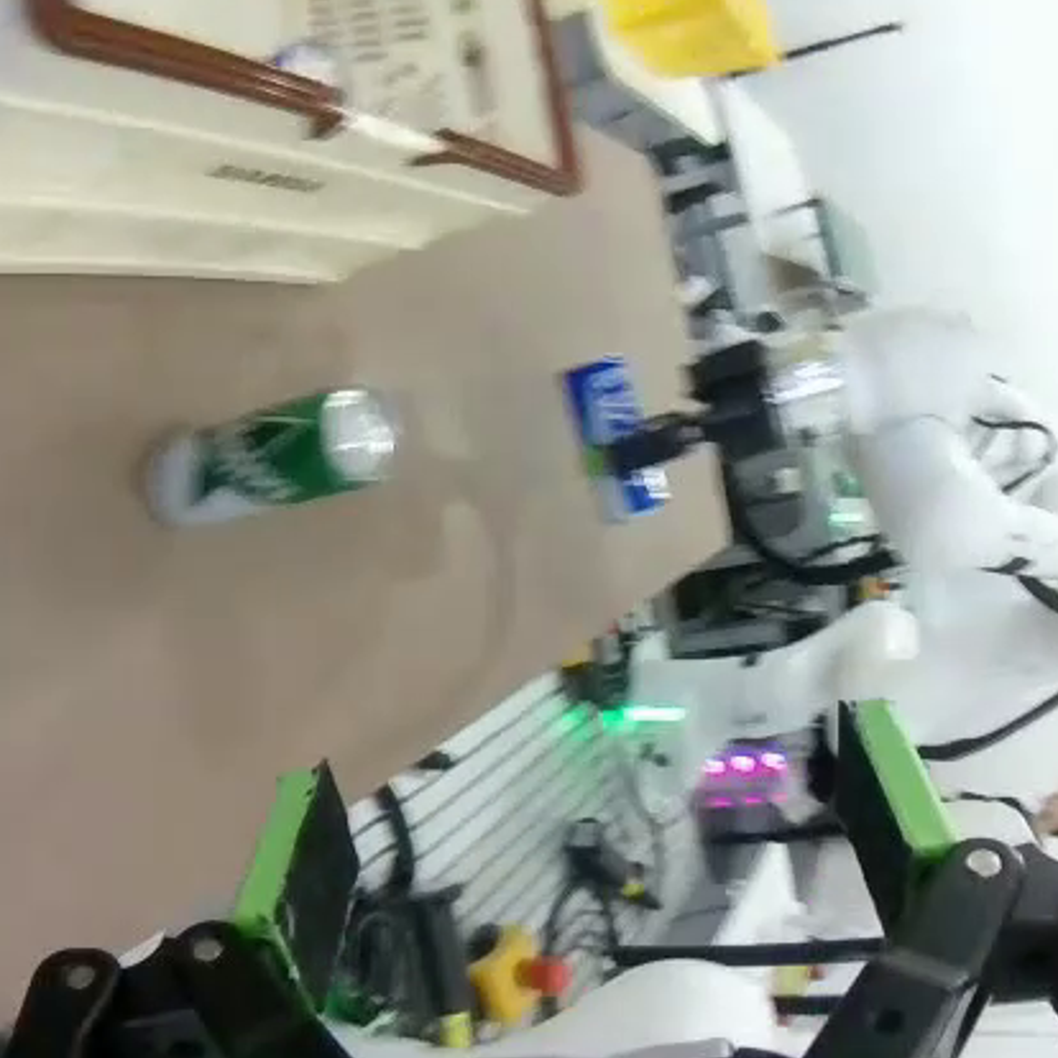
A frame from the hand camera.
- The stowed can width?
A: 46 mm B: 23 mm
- A
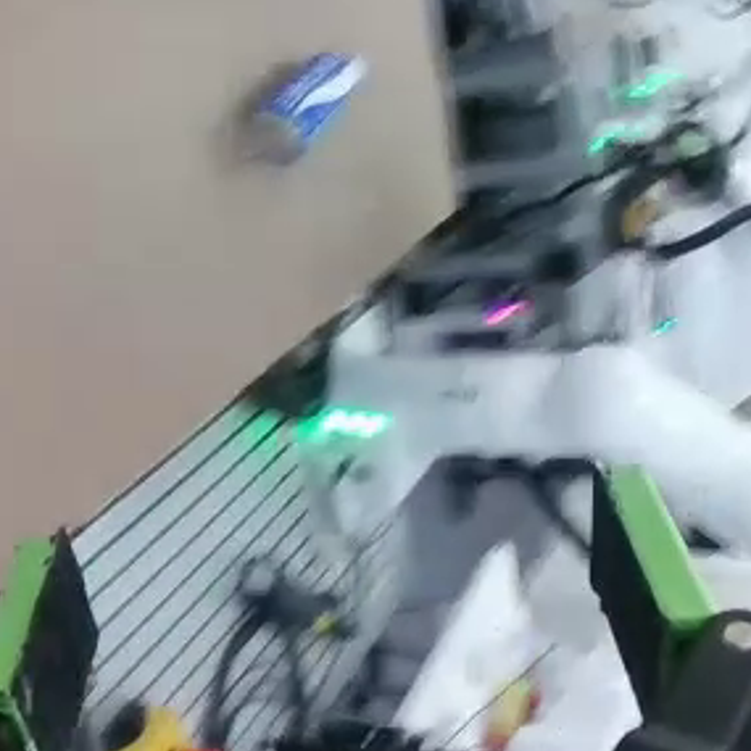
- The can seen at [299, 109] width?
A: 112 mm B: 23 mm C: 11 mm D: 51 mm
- D
